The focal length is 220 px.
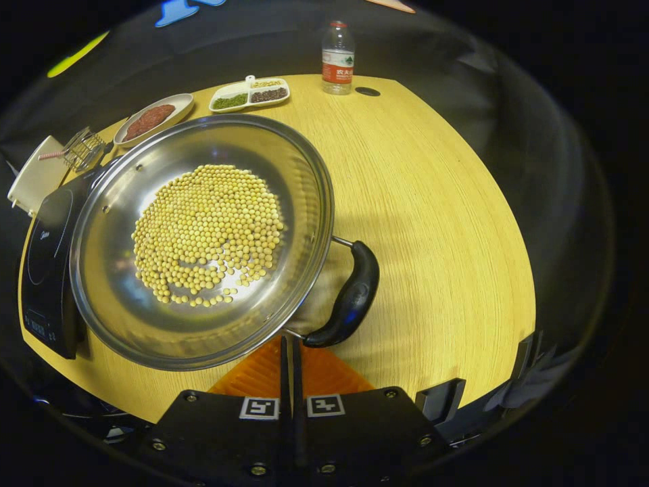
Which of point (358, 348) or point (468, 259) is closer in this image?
point (358, 348)

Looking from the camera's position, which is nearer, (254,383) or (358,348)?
(254,383)

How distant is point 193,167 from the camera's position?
0.206 meters

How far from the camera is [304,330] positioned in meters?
0.167

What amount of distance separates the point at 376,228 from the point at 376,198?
4.3cm

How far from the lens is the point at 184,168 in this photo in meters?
0.203

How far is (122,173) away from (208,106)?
0.939 feet

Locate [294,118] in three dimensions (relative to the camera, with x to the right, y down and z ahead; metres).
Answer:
(-0.038, -0.232, 0.297)

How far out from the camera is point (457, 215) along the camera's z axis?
23.5 centimetres

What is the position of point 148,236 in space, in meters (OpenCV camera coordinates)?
(-0.186, -0.010, 0.175)

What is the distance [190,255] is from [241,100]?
0.358 metres

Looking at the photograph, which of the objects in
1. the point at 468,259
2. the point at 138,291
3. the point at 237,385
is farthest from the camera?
the point at 468,259

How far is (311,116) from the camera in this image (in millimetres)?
300

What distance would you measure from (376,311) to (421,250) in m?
0.085

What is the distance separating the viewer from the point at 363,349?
0.166 meters

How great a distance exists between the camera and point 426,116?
33.6 centimetres

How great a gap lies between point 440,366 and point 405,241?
0.152 m

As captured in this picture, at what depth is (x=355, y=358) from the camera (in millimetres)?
162

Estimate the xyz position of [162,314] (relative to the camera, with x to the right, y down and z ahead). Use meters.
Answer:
(-0.141, 0.073, 0.144)

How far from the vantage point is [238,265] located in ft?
0.574

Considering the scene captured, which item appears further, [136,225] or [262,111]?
[262,111]

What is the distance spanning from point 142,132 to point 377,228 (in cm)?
47.7

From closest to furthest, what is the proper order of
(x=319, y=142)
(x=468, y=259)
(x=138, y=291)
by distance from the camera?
(x=138, y=291), (x=468, y=259), (x=319, y=142)
